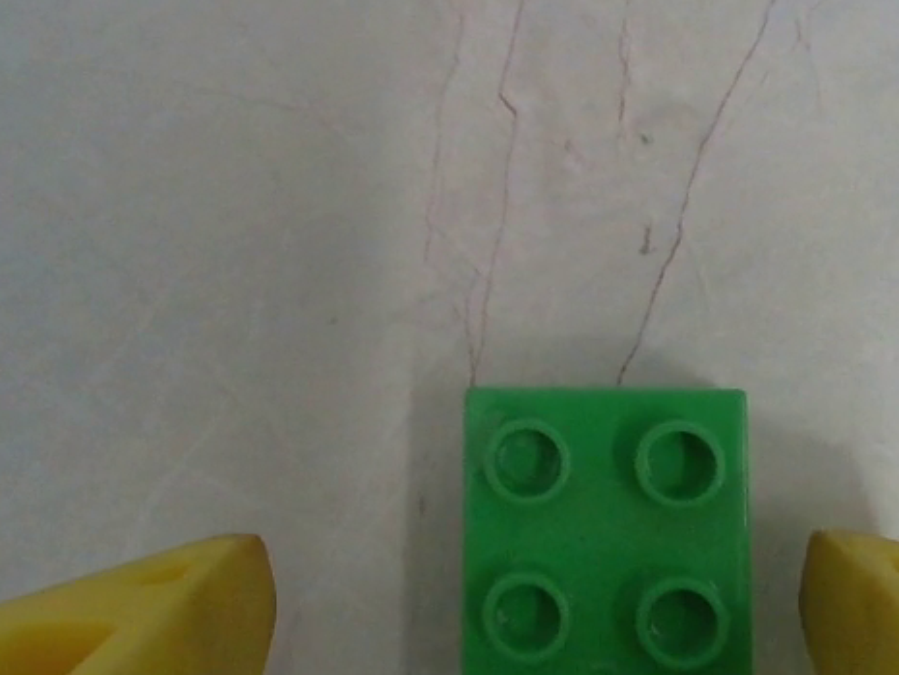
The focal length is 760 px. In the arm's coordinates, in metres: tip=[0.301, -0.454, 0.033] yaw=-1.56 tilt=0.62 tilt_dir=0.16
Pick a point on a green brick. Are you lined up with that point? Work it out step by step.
Green brick: pixel (608, 565)
Going straight down, the gripper lands at: (535, 576)
Gap right in the image ≈ 0.009 m
Gap up in the image ≈ 0.003 m
Image right, in the arm's axes = (cos(yaw), sin(yaw)) = (cos(-1.56), sin(-1.56)) = (0.011, -1.000)
Image up, in the arm's axes = (-sin(yaw), cos(yaw)) = (1.000, 0.011)
Move = gap right · image right + gap up · image up = 0.009 · (0.011, -1.000) + 0.003 · (1.000, 0.011) = (0.003, -0.009) m
New position = tip + move = (0.301, -0.454) + (0.003, -0.009) = (0.304, -0.463) m
Length of the move = √(0.003² + (-0.009)²) = 0.009 m
Lined up (within 0.02 m)? 0.009 < 0.02, so yes
